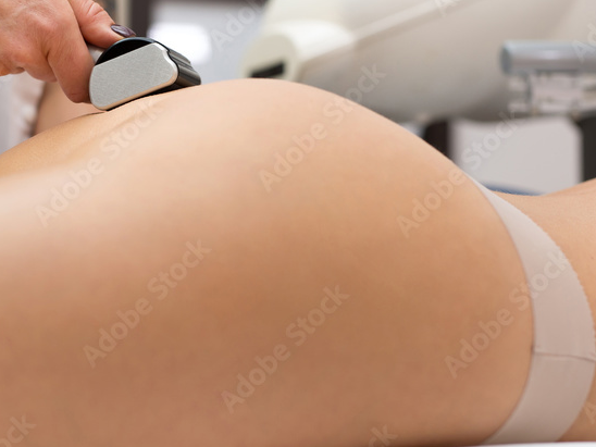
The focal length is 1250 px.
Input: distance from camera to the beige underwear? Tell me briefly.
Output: Along the camera's viewing axis, the beige underwear is 665 millimeters out.
